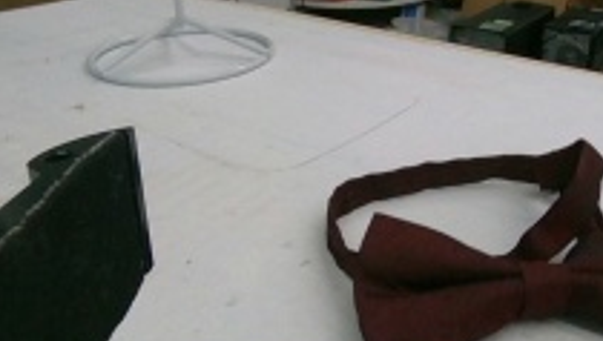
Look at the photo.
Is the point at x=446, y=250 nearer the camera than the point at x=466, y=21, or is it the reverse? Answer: the point at x=446, y=250
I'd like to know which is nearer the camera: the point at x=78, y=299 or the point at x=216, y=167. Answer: the point at x=78, y=299
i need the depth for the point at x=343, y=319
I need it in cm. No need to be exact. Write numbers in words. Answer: twenty-one centimetres
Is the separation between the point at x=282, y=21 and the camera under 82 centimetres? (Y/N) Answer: Y
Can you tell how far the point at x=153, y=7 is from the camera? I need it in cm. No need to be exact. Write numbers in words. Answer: sixty-five centimetres
